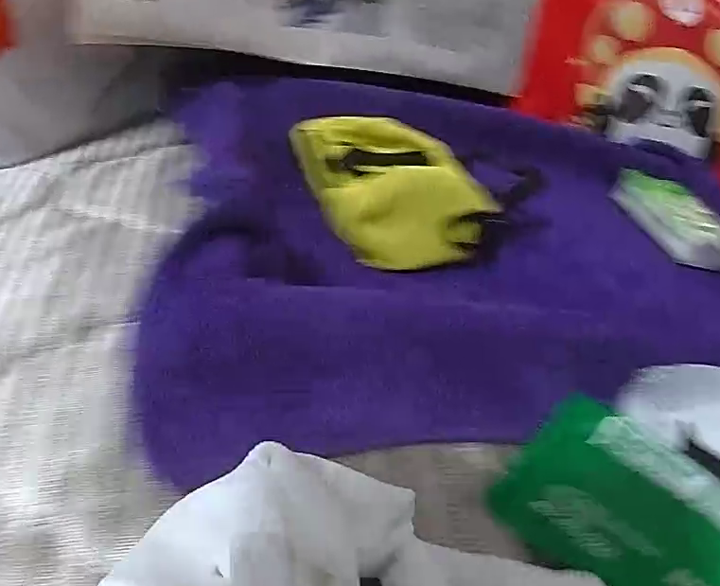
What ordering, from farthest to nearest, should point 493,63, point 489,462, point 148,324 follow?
point 493,63 > point 489,462 > point 148,324

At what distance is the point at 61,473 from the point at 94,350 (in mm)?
49

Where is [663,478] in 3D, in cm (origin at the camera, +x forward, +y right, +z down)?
(13.2, 8.1, 4.3)

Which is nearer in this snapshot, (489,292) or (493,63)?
(489,292)

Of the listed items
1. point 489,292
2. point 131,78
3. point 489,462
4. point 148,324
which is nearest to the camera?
point 148,324

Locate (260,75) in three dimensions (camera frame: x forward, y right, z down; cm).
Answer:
(30.7, -5.0, -12.4)

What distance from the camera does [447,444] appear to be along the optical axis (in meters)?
0.167

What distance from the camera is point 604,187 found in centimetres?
36.0

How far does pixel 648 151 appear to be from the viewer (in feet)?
1.220

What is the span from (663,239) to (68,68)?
1.115ft

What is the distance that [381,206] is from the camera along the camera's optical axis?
213mm

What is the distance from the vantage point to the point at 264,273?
0.153 metres

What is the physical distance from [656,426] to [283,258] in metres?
0.137

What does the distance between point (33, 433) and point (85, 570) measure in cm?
4.8

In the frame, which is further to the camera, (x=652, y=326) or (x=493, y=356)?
(x=652, y=326)

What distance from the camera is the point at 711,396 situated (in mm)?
183

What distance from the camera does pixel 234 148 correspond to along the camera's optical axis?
0.221 m

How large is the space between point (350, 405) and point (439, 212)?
9.7cm

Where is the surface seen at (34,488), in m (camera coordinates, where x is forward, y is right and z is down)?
(0.127, -0.084, 0.047)

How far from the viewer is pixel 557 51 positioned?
34.4 cm

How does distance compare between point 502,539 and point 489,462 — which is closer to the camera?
point 502,539

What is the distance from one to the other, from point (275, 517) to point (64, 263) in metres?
0.158

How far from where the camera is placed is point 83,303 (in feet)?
0.622
